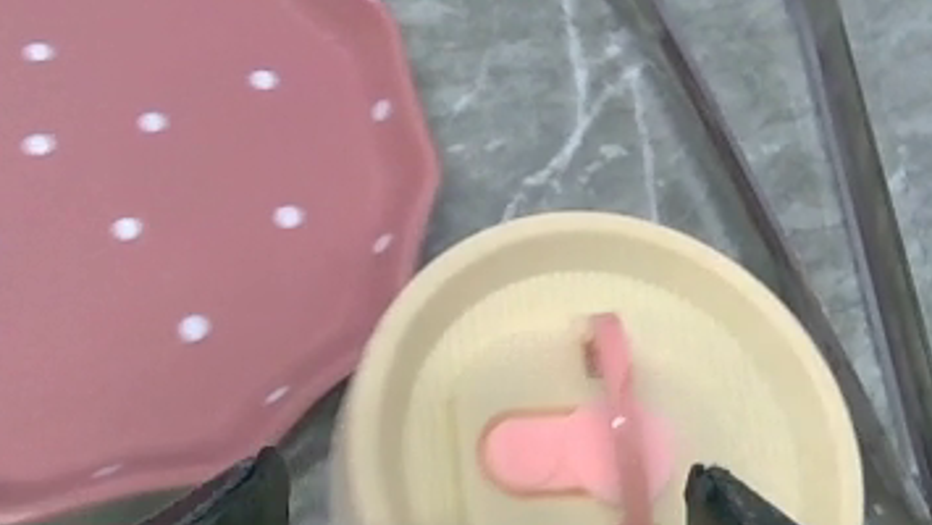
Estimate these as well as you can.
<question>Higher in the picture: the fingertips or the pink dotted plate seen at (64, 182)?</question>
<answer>The pink dotted plate seen at (64, 182).</answer>
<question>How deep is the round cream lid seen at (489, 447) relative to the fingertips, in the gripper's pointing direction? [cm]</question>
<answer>3.9 centimeters.</answer>
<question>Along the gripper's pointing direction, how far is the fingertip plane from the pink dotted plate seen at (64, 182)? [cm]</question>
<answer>12.0 centimeters.</answer>
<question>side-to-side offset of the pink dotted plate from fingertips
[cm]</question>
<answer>Left 11.4 centimeters.</answer>
